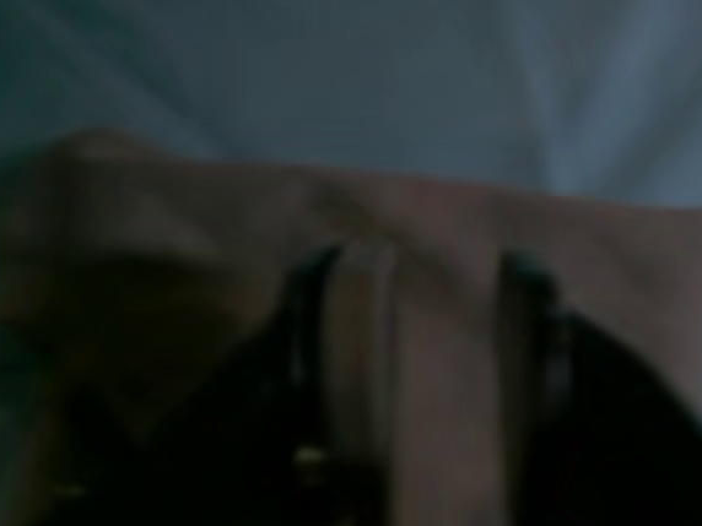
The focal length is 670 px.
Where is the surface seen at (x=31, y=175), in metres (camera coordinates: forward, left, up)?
(0.295, 0.127, 0.034)

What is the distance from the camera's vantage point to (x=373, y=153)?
0.260 m

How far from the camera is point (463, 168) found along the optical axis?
249 mm

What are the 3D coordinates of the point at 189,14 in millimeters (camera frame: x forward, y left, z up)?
(302, 65, 102)

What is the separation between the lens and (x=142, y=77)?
0.980ft

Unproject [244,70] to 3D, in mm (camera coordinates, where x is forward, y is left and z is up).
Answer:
(286, 41, 76)

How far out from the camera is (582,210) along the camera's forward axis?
0.748 feet

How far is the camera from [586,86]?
245mm

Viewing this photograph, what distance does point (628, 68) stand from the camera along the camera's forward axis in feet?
0.794

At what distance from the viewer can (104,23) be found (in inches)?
12.29

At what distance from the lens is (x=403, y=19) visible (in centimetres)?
27.4

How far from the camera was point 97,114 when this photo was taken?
0.980 ft

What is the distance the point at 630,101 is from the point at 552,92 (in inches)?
1.11
